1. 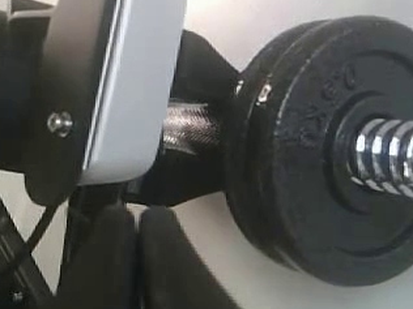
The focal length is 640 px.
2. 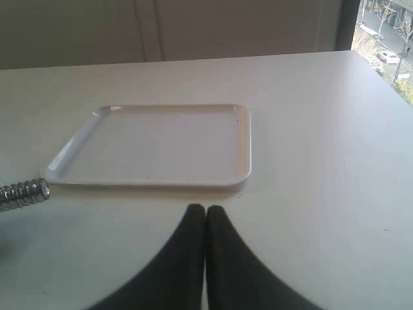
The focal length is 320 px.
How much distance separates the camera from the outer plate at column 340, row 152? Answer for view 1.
19.6 cm.
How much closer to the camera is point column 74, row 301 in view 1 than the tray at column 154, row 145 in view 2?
37.0 cm.
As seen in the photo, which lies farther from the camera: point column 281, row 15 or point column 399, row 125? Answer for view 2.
Point column 281, row 15.
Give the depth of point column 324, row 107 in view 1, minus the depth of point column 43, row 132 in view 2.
-32.8 cm.
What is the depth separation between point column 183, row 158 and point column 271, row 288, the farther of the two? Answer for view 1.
10.8 cm.
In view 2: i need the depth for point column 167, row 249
8.3 cm.
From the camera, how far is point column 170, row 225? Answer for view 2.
33.9 cm.
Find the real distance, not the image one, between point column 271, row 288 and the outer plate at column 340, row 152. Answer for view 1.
15.5 cm.
